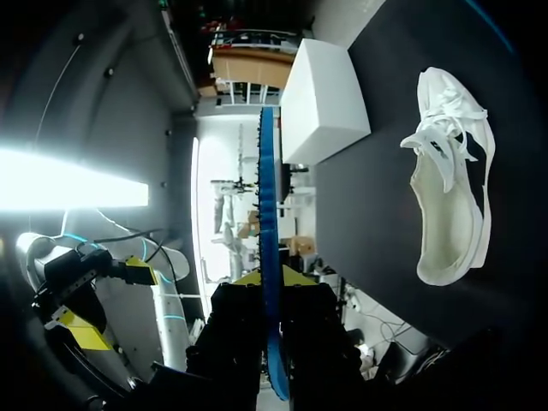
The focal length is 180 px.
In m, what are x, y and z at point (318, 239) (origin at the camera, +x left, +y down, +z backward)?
(-0.182, 0.155, -0.732)

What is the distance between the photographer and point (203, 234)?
4474 millimetres

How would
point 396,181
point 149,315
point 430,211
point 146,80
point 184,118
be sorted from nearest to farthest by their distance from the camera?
1. point 430,211
2. point 396,181
3. point 146,80
4. point 149,315
5. point 184,118

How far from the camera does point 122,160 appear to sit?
2211 mm

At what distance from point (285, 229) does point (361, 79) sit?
3.527 meters

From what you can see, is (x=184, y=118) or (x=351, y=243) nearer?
(x=351, y=243)

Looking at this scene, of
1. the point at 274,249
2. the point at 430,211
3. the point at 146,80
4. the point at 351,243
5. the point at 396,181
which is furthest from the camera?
the point at 146,80

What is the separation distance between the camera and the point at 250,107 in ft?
15.007

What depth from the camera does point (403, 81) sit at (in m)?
0.226

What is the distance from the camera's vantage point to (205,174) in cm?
449.0

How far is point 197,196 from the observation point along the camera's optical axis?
4470 millimetres

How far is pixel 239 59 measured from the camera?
2.353 m

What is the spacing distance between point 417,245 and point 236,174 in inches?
178.77

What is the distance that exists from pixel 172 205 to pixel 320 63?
4854mm

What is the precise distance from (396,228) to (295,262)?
2.277 meters

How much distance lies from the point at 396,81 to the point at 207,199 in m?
4.709

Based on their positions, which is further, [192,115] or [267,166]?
[192,115]

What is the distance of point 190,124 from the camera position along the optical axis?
4.333m

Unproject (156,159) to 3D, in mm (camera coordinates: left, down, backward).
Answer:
(2801, -1000, -3527)

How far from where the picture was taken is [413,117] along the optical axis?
230 mm

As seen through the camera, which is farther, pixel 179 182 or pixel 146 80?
pixel 179 182

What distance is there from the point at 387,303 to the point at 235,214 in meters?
4.223

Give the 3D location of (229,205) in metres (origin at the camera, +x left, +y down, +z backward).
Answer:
(0.622, 0.050, -2.387)
